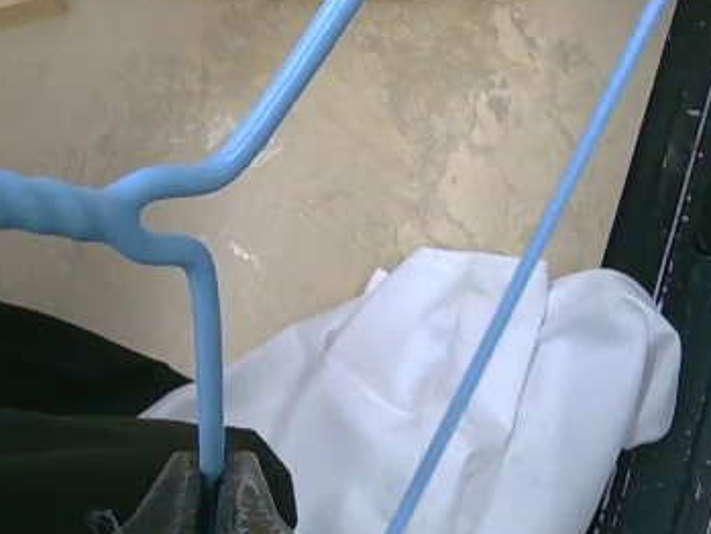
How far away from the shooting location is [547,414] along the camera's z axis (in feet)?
1.541

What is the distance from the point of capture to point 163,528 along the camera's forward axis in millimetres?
98

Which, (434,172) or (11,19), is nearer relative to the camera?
(434,172)

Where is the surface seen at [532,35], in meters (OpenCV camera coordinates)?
(0.126, -0.166, 0.608)

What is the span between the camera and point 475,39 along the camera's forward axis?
1.998 feet

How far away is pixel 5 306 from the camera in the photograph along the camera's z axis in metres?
0.543

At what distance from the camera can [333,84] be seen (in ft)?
1.976

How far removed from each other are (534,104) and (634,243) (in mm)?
120

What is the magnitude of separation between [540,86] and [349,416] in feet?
0.942

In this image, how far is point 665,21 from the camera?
24.08 inches

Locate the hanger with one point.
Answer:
[467, 376]

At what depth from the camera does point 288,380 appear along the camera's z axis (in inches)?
19.83

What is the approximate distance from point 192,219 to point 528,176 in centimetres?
23.7

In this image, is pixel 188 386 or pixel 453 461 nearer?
pixel 453 461

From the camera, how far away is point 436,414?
0.450 meters

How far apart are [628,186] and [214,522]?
0.508 m

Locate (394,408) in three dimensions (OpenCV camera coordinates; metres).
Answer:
(0.021, 0.081, 0.450)

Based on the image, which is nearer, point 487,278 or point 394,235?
point 487,278
